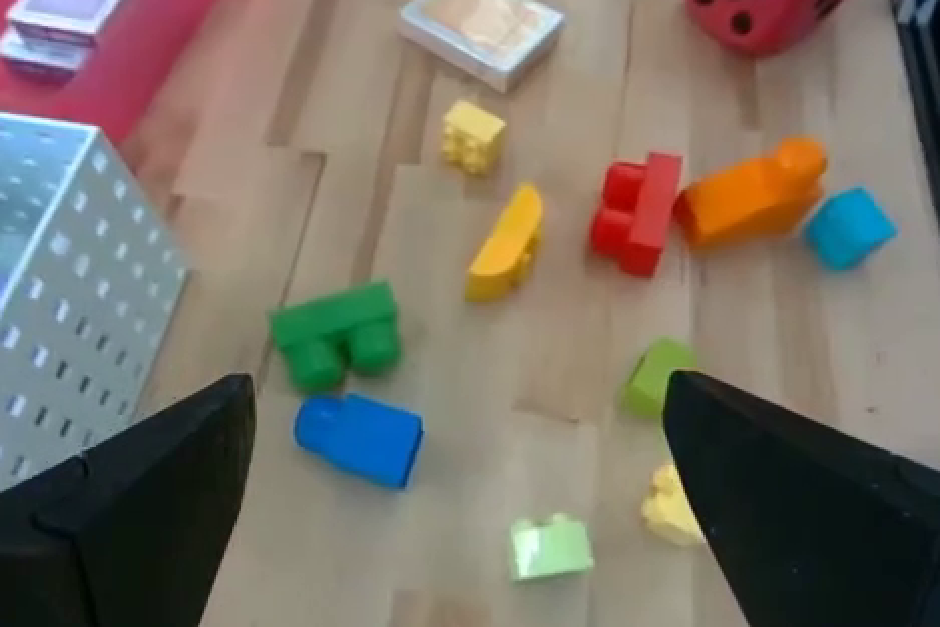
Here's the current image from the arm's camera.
Query: I need the small yellow building brick at 474,127 at the green brick at 644,389. Do I move it left or right in the picture?
Result: right
Query: Tell me: which way should the gripper move sideways to avoid the blue brick at 357,431, left or right?
Result: right
Query: Will the fingertips stop short of the blue brick at 357,431 if the gripper is pushed forward 0.08 m? True or false?
Result: true
Query: With respect to the small yellow building brick at 474,127, does the green brick at 644,389 appear down or up in the frame?
Result: down
Query: Does moving the gripper forward 0.25 m result in the fingertips stopping short of the green brick at 644,389? True or false?
Result: false
Query: Would the fingertips end up short of the small yellow building brick at 474,127 if the gripper moved forward exactly 0.4 m? True or false?
Result: false
Query: Moving the small yellow building brick at 474,127 toward the blue brick at 357,431: up or down, as seen in the picture?
Result: down
